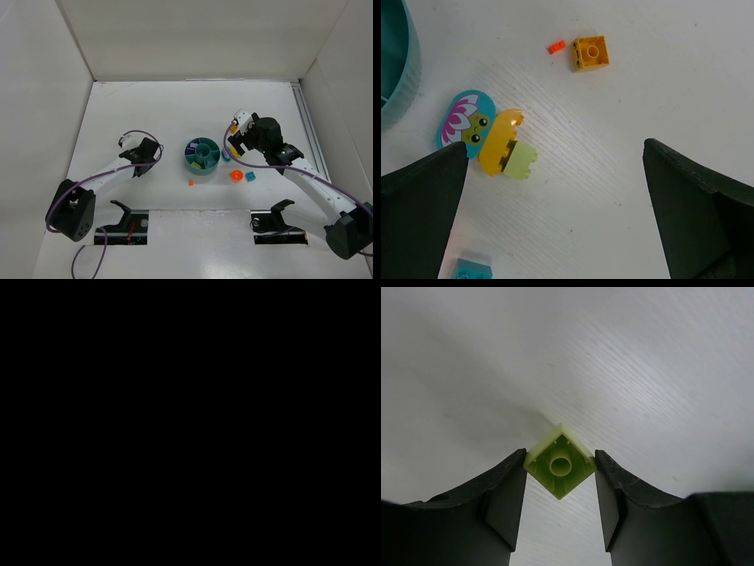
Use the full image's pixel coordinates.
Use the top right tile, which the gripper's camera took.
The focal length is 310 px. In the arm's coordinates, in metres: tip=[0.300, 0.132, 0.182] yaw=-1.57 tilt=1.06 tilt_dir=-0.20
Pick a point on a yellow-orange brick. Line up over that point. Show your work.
Yellow-orange brick: at (591, 53)
Where the gripper would land: (510, 151)
Offset right in the image ≈ 0.085 m
Offset up in the image ≈ 0.102 m
Image right, in the arm's axes = (cos(yaw), sin(yaw)) = (cos(-1.57), sin(-1.57)) = (0.001, -1.000)
Image up, in the arm's axes = (-sin(yaw), cos(yaw)) = (1.000, 0.001)
Move = offset right × image right + offset up × image up = 0.085 × (0.001, -1.000) + 0.102 × (1.000, 0.001) = (0.102, -0.085) m
Goal = tip + move = (0.300, 0.132) + (0.102, -0.085) = (0.402, 0.047) m
Distance to move = √(0.102² + (-0.085)²) = 0.133 m
Lined up to begin with (within 0.02 m)? 0.133 ≥ 0.02, so no
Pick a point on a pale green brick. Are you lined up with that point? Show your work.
Pale green brick: at (521, 160)
Where the gripper would land: (510, 151)
Offset right in the image ≈ 0.010 m
Offset up in the image ≈ -0.007 m
Image right, in the arm's axes = (cos(yaw), sin(yaw)) = (cos(-1.57), sin(-1.57)) = (0.001, -1.000)
Image up, in the arm's axes = (-sin(yaw), cos(yaw)) = (1.000, 0.001)
Move = offset right × image right + offset up × image up = 0.010 × (0.001, -1.000) + (-0.007) × (1.000, 0.001) = (-0.007, -0.010) m
Goal = tip + move = (0.300, 0.132) + (-0.007, -0.010) = (0.293, 0.122) m
Distance to move = √((-0.007)² + (-0.010)²) = 0.012 m
Lined up (within 0.02 m)? 0.012 < 0.02, so yes
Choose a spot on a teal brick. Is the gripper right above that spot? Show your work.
Teal brick: at (475, 276)
Where the gripper would land: (510, 151)
Offset right in the image ≈ -0.026 m
Offset up in the image ≈ -0.106 m
Image right, in the arm's axes = (cos(yaw), sin(yaw)) = (cos(-1.57), sin(-1.57)) = (0.001, -1.000)
Image up, in the arm's axes = (-sin(yaw), cos(yaw)) = (1.000, 0.001)
Move = offset right × image right + offset up × image up = -0.026 × (0.001, -1.000) + (-0.106) × (1.000, 0.001) = (-0.106, 0.026) m
Goal = tip + move = (0.300, 0.132) + (-0.106, 0.026) = (0.194, 0.158) m
Distance to move = √((-0.106)² + 0.026²) = 0.109 m
Lined up (within 0.02 m)? 0.109 ≥ 0.02, so no
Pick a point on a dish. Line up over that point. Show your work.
Dish: at (394, 74)
Where the gripper would land: (510, 151)
Offset right in the image ≈ -0.097 m
Offset up in the image ≈ 0.063 m
Image right, in the arm's axes = (cos(yaw), sin(yaw)) = (cos(-1.57), sin(-1.57)) = (0.001, -1.000)
Image up, in the arm's axes = (-sin(yaw), cos(yaw)) = (1.000, 0.001)
Move = offset right × image right + offset up × image up = -0.097 × (0.001, -1.000) + 0.063 × (1.000, 0.001) = (0.063, 0.097) m
Goal = tip + move = (0.300, 0.132) + (0.063, 0.097) = (0.363, 0.229) m
Distance to move = √(0.063² + 0.097²) = 0.116 m
Lined up to begin with (within 0.02 m)? 0.116 ≥ 0.02, so no
